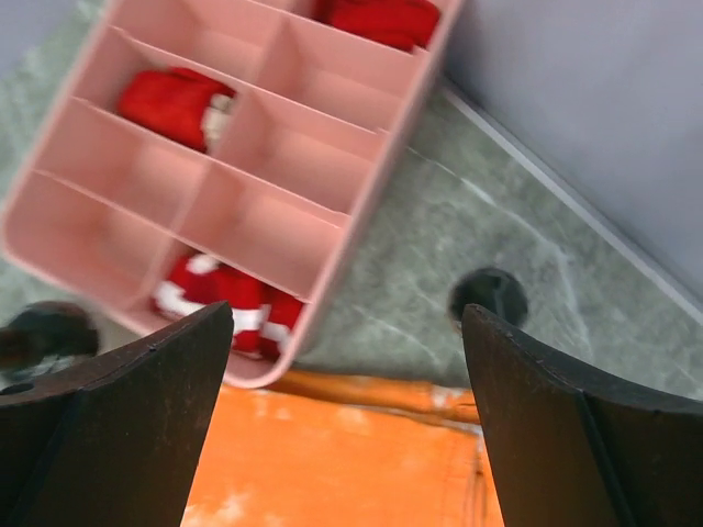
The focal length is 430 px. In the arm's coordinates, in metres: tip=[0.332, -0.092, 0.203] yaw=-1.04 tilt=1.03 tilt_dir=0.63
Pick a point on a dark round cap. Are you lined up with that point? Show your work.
Dark round cap: at (489, 294)
Where the gripper would land if lowered straight down: (396, 321)
Gap right in the image ~ 0.058 m
Gap up in the image ~ 0.012 m
Image right, in the arm's axes = (cos(yaw), sin(yaw)) = (cos(-1.04), sin(-1.04)) = (0.506, -0.862)
Image up, in the arm's axes = (-sin(yaw), cos(yaw)) = (0.862, 0.506)
Move = gap right * image right + gap up * image up = 0.058 * (0.506, -0.862) + 0.012 * (0.862, 0.506) = (0.040, -0.044) m
Goal = tip + move = (0.332, -0.092) + (0.040, -0.044) = (0.372, -0.136) m
Length of the move = sqrt(0.040**2 + (-0.044)**2) = 0.059 m
Lined up (within 0.02 m)? 0.059 >= 0.02, so no
